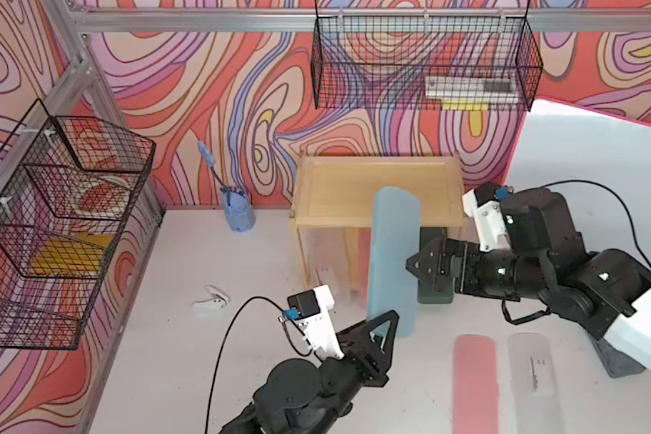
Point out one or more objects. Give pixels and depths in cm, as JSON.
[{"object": "clear pencil case top", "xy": [537, 403], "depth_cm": 92.4}, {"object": "yellow item in basket", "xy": [73, 257], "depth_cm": 73.2}, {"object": "small white clip", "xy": [213, 305], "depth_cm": 104.1}, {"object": "blue pen cup", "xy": [239, 205], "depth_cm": 113.0}]
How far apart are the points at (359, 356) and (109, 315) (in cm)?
69.8
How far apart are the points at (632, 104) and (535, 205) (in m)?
0.69
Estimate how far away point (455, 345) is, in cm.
100.2
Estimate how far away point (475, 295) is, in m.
0.65
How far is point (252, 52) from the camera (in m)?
0.98
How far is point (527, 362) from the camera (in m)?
0.96
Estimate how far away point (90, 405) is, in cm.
97.0
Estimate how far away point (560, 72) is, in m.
1.02
